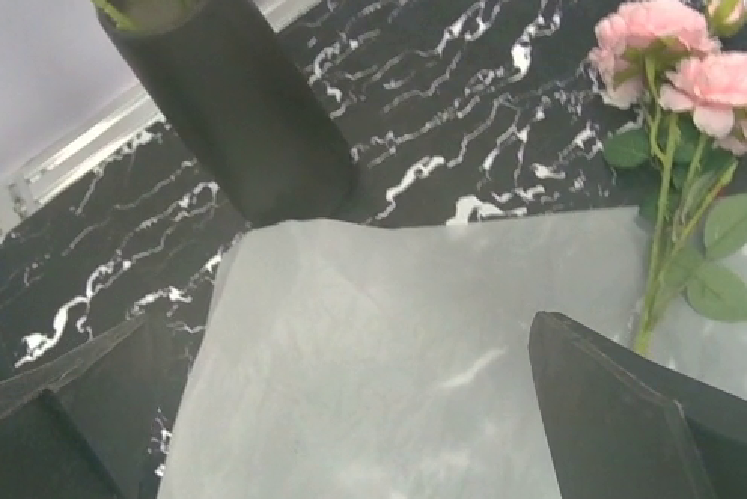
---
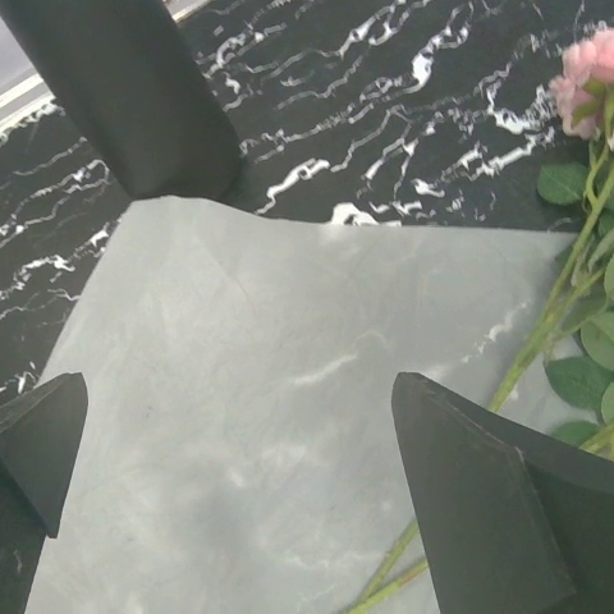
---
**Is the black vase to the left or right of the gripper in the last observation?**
Left.

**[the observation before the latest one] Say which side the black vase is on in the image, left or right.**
Left.

